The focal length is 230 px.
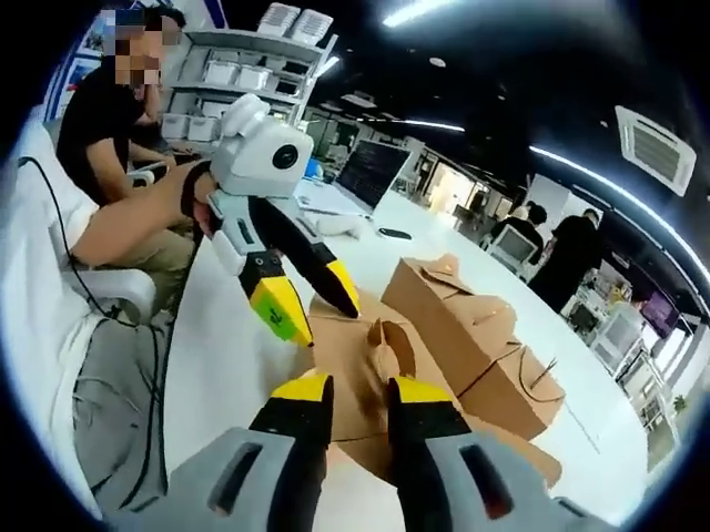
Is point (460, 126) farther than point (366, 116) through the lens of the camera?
No

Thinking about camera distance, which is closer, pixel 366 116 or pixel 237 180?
pixel 237 180

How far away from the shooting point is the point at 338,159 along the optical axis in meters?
5.29

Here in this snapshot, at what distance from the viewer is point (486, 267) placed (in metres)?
0.81

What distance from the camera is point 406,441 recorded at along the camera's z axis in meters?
0.06

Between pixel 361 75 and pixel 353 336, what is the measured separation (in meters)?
4.93

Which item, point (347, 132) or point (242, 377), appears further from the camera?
point (347, 132)

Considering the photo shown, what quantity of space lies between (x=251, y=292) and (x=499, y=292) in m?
0.70

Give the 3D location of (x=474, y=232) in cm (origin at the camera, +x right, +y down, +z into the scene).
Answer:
(258.3, -81.8, 481.3)

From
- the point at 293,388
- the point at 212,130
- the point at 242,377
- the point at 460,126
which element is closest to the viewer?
the point at 293,388

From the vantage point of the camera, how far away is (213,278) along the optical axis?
265mm

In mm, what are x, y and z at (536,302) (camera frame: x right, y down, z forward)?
(685, 132, 713)

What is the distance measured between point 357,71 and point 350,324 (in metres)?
4.82

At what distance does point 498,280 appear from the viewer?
72.8 centimetres

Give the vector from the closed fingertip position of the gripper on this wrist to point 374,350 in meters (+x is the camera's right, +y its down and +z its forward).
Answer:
(-0.002, 0.002, 0.028)

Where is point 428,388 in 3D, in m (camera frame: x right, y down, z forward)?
(0.031, 0.054, 0.092)

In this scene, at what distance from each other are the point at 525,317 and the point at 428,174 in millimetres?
5302

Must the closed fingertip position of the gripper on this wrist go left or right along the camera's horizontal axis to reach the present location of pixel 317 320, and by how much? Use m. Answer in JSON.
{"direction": "left", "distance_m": 0.043}

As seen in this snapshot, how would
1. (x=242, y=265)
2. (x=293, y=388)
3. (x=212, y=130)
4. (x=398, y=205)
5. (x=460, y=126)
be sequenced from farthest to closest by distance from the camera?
(x=460, y=126)
(x=212, y=130)
(x=398, y=205)
(x=242, y=265)
(x=293, y=388)

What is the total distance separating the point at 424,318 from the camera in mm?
278

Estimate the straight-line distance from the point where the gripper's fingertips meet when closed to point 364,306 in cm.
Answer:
8.3

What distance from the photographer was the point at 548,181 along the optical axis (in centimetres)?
349.5

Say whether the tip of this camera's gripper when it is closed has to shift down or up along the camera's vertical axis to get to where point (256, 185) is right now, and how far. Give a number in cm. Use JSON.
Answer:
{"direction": "up", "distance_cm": 12.2}

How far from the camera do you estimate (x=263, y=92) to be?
1.44 metres

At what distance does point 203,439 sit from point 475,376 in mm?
257

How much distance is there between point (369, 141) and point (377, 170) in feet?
0.65

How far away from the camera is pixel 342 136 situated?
517.4 cm
